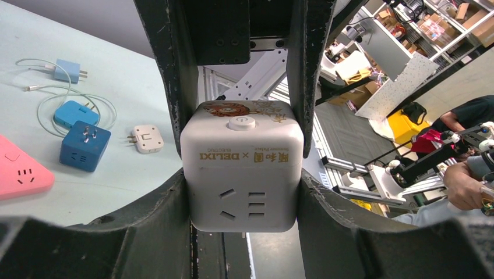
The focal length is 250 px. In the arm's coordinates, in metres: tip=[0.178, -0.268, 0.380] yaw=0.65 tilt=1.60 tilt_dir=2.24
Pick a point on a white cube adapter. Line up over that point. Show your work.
White cube adapter: at (242, 136)
Where the gripper would land: (246, 171)
Gap right in the image ≈ -0.023 m
Gap up in the image ≈ -0.011 m (measured parallel to the ground, though from here the point appears above the landing spot)
Image right, in the arm's axes = (cos(yaw), sin(yaw)) = (cos(0.65), sin(0.65)) = (0.796, 0.605)
Image up, in the arm's axes = (-sin(yaw), cos(yaw)) = (-0.605, 0.796)
Move = gap right · image right + gap up · image up = -0.023 · (0.796, 0.605) + (-0.011) · (-0.605, 0.796) = (-0.012, -0.023) m
Target = tip + move = (0.178, -0.268) + (-0.012, -0.023) = (0.166, -0.291) m
Distance to move = √((-0.012)² + (-0.023)²) = 0.026 m
Lined up already (within 0.02 m)? 0.026 ≥ 0.02, so no
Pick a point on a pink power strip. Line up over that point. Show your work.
Pink power strip: at (26, 178)
Where the gripper would land: (246, 171)
Gap right in the image ≈ -0.187 m
Gap up in the image ≈ 0.122 m (measured parallel to the ground, though from here the point appears below the landing spot)
Image right, in the arm's axes = (cos(yaw), sin(yaw)) = (cos(0.65), sin(0.65)) = (0.796, 0.605)
Image up, in the arm's axes = (-sin(yaw), cos(yaw)) = (-0.605, 0.796)
Move = gap right · image right + gap up · image up = -0.187 · (0.796, 0.605) + 0.122 · (-0.605, 0.796) = (-0.223, -0.016) m
Target = tip + move = (0.178, -0.268) + (-0.223, -0.016) = (-0.045, -0.284) m
Distance to move = √((-0.223)² + (-0.016)²) = 0.224 m
Lined up already (within 0.02 m)? 0.224 ≥ 0.02, so no
